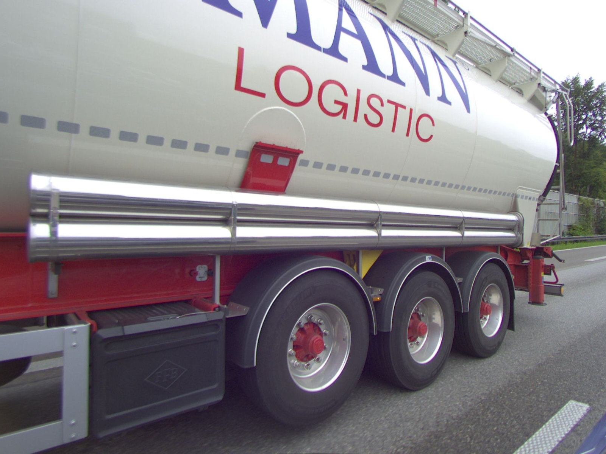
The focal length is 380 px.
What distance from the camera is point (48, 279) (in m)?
2.10

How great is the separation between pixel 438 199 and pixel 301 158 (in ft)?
6.43

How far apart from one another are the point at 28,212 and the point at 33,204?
76 mm

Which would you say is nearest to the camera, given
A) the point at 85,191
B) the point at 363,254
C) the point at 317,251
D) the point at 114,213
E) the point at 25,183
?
the point at 25,183

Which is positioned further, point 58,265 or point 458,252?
point 458,252

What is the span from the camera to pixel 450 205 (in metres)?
4.18

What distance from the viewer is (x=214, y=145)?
2.39 meters

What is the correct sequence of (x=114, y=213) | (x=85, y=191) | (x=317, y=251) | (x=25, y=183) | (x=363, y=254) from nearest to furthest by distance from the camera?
(x=25, y=183), (x=85, y=191), (x=114, y=213), (x=317, y=251), (x=363, y=254)

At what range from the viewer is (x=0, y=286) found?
1980 mm

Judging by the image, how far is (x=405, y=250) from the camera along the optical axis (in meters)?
3.90

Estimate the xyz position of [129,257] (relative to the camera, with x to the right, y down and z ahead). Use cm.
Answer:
(-105, 17, 233)

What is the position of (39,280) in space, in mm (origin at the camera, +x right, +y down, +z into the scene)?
(-1403, 274, 2074)

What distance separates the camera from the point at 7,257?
6.58 ft

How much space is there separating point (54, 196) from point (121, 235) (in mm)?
402

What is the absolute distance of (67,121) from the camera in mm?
1760

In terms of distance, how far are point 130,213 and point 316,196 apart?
1255mm

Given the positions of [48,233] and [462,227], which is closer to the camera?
[48,233]

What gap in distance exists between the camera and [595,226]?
123 ft

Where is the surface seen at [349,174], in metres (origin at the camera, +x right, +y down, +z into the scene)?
(0.39, -0.42, 3.07)

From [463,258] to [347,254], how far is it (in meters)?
1.68

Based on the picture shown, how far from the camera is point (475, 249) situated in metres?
4.39

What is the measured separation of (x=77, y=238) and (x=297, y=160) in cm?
140

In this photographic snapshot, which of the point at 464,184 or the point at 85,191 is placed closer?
the point at 85,191
